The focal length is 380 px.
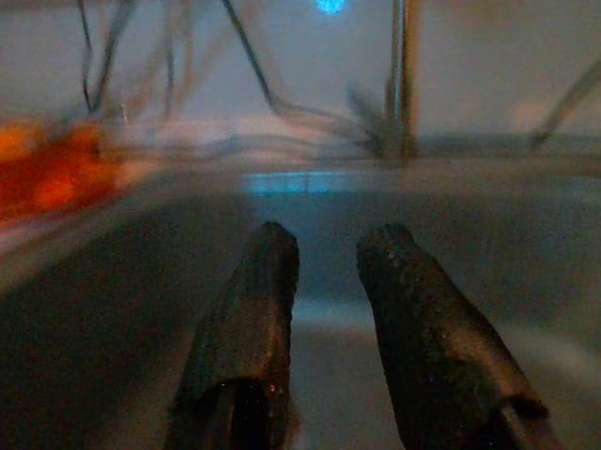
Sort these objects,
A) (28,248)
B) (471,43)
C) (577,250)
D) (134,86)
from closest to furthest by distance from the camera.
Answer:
(28,248), (577,250), (471,43), (134,86)

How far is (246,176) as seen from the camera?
401 millimetres

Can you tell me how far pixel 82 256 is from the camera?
28.0 centimetres

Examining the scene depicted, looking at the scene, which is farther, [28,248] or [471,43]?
[471,43]

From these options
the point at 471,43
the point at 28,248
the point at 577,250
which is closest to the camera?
the point at 28,248

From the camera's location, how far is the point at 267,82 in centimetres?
44.2

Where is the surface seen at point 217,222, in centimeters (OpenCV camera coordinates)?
(-8.7, 0.1, 39.3)

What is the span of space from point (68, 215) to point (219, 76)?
23.9 cm

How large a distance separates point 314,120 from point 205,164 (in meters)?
0.141

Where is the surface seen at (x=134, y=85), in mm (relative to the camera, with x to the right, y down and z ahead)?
(-211, -174, 472)

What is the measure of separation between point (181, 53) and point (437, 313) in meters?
0.472

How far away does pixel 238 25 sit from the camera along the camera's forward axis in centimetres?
42.4

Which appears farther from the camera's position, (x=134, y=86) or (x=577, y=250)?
(x=134, y=86)

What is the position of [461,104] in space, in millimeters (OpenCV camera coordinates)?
(183, -134, 419)

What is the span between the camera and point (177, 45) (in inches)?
17.47

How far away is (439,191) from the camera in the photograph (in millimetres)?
362

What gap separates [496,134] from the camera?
419 millimetres

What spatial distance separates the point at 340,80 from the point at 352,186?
0.427 feet

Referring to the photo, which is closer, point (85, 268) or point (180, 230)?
point (85, 268)

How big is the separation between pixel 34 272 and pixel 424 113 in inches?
15.89

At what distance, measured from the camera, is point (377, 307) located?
0.086 m

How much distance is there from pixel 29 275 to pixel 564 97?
20.11 inches

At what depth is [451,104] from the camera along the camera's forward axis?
0.421 metres
